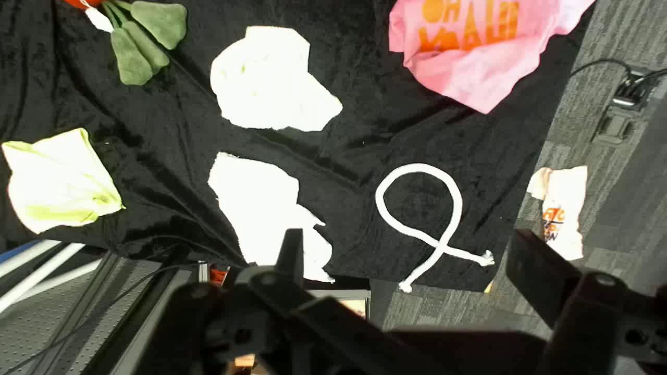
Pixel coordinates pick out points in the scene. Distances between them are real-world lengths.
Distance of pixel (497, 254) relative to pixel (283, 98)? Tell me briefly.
Straight-line distance, pixel (283, 98) to pixel (497, 254): 49.2 cm.
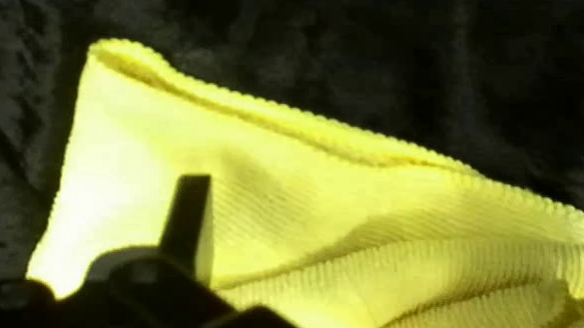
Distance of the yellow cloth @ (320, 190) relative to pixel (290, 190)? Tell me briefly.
Straight-line distance, pixel (290, 190) to the yellow cloth @ (320, 190): 0.8 cm.
